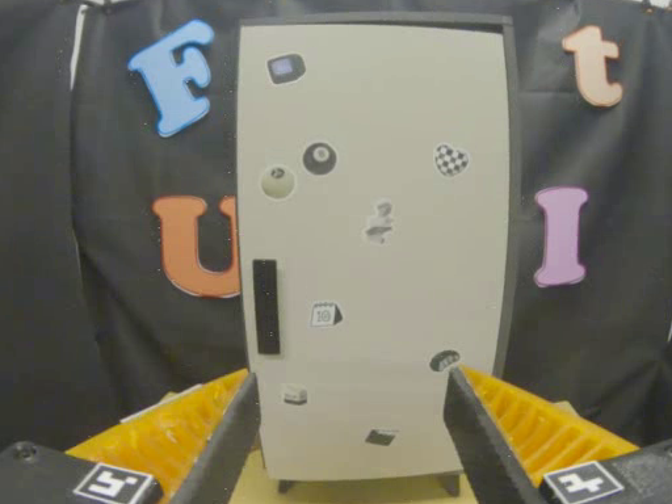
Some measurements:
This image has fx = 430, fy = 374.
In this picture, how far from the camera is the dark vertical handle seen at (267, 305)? 56.0 centimetres
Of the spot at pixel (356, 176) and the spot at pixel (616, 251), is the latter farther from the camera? yep
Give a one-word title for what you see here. Stickers
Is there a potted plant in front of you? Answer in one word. No
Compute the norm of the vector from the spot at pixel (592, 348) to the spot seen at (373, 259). 97.1 centimetres
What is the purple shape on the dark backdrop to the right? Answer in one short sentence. It is a letter I.
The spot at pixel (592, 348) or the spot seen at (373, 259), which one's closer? the spot seen at (373, 259)
